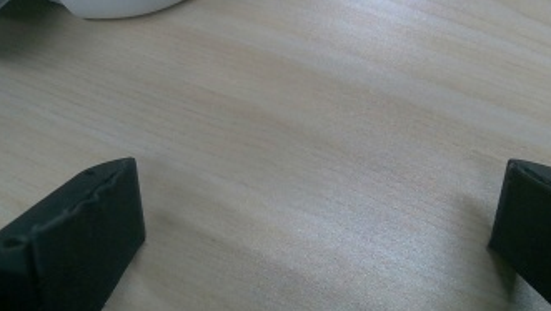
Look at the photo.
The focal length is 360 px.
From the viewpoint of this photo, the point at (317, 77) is 12 cm away.
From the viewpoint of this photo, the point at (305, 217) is 10 cm away.
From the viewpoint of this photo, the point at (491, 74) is 12 cm away.
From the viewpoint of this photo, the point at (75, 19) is 13 cm away.
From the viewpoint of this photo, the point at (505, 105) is 11 cm away.
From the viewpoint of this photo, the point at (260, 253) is 10 cm away.
